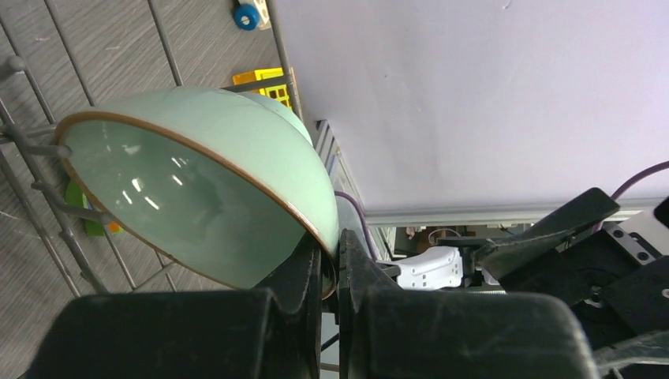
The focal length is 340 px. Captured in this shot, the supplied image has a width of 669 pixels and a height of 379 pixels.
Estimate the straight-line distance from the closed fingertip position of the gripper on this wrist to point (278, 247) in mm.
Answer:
45

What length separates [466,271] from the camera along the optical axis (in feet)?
1.884

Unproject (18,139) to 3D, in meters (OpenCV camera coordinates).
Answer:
(-0.183, -0.030, 0.195)

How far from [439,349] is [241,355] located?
0.018 m

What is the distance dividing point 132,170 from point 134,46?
0.548ft

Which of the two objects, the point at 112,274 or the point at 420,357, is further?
the point at 112,274

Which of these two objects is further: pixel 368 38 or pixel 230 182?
pixel 368 38

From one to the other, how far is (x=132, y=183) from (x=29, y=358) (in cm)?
13.2

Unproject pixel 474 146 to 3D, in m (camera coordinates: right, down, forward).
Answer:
(0.256, -0.083, 0.621)

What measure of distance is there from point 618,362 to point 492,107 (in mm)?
458

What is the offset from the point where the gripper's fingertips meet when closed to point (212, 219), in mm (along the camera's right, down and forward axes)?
(-65, -3, 40)

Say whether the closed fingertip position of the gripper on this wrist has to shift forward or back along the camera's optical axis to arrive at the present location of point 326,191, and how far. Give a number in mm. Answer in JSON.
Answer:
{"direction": "back", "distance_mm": 28}

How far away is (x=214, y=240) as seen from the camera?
190mm

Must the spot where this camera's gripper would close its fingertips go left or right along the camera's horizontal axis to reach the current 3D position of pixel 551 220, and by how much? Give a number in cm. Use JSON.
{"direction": "right", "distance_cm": 15.7}

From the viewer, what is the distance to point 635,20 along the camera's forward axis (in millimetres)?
425

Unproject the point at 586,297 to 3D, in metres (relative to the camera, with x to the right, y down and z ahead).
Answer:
(0.179, 0.075, 0.239)

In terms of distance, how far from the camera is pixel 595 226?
0.249 meters

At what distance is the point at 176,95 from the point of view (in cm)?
11.0

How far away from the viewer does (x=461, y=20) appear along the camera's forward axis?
1.499 ft

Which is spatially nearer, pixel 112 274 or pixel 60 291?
pixel 60 291

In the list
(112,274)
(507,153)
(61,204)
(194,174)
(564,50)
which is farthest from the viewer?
(507,153)

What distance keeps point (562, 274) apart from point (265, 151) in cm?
25.2

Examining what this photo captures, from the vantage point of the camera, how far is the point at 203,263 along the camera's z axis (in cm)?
18.8

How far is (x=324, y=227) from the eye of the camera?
11.3 cm

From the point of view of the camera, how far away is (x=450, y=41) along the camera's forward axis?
0.482 metres

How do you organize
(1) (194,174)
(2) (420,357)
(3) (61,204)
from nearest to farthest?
(2) (420,357)
(1) (194,174)
(3) (61,204)

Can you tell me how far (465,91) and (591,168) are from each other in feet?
0.950
